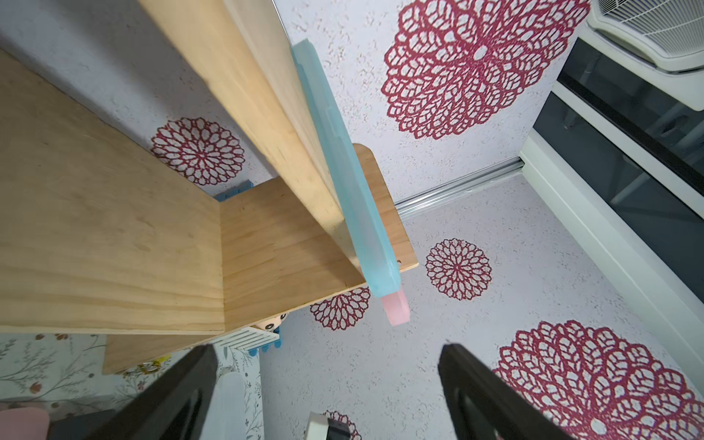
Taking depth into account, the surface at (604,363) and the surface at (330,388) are 64 cm apart.
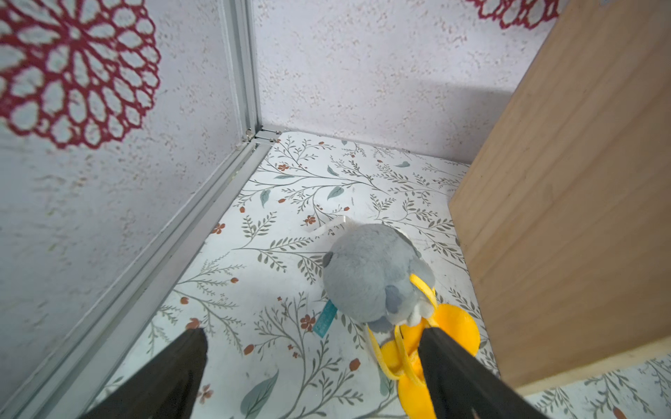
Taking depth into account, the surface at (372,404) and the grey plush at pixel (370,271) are 9 cm apart.
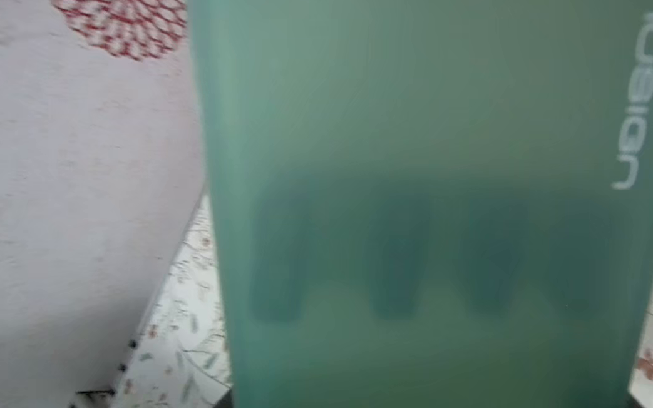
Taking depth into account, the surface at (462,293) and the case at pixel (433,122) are 3 cm apart.
